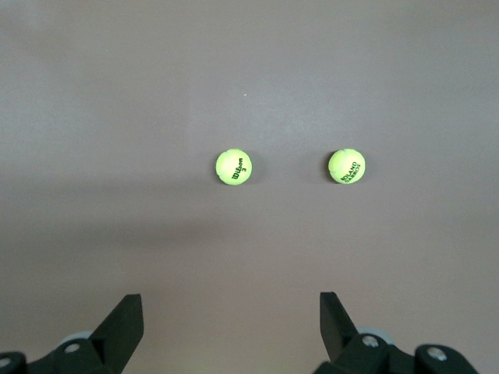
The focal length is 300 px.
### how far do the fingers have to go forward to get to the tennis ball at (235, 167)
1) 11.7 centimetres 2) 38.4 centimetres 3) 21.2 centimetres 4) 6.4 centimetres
2) 38.4 centimetres

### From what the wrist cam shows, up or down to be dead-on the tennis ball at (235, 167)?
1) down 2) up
2) up

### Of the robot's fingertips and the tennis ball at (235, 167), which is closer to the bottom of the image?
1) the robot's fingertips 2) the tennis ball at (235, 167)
1) the robot's fingertips

